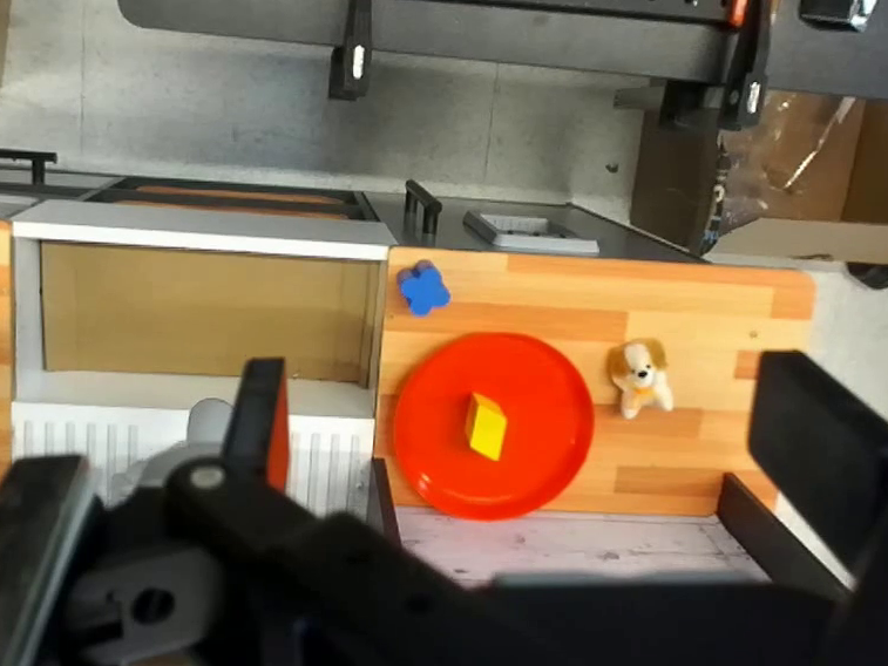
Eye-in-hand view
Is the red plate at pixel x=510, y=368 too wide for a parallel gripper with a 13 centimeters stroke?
Yes

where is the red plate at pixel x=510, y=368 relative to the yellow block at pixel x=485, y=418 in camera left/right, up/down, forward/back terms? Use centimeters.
right by 2.7, up by 3.9 and forward by 3.2

